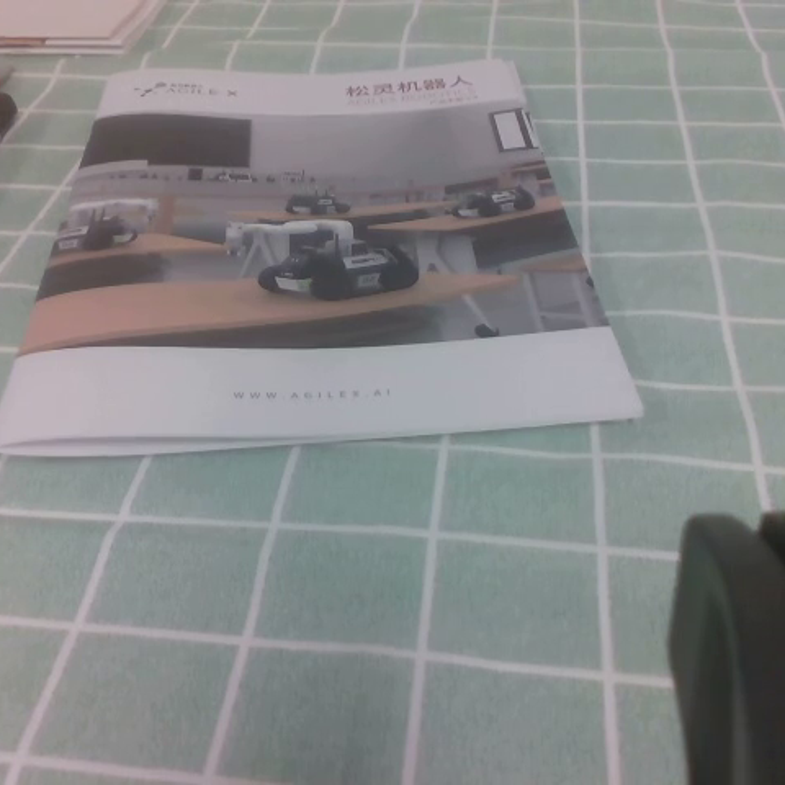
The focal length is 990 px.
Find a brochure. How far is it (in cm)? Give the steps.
Position in the image: (334, 257)
Edges: (46, 268), (573, 233)
Size in pixels = √((573 − 46)² + (268 − 233)²) = 528 px
Physical size ≈ 21.0 cm
Depth = focal length × physical size ÷ size in pixels = 990 × 21.0 ÷ 528 = 39.4 cm
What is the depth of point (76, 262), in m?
0.39
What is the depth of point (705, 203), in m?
0.42
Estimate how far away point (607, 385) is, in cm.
32.9
